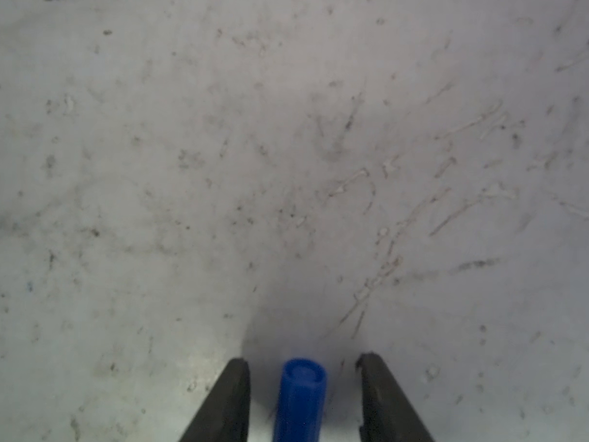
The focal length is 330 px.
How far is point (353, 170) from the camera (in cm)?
9.4
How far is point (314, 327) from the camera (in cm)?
9.7
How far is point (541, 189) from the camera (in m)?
0.091
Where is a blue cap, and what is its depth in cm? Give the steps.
Location: (297, 414)
Opposite edges: (274, 420), (320, 427)
Span in pixels = sqrt((320 - 274)^2 + (427 - 420)^2) = 47 px
Physical span ≈ 1.3 cm
Distance from the camera = focal length * physical span / span in pixels = 330 * 1.3 / 47 = 9.1 cm
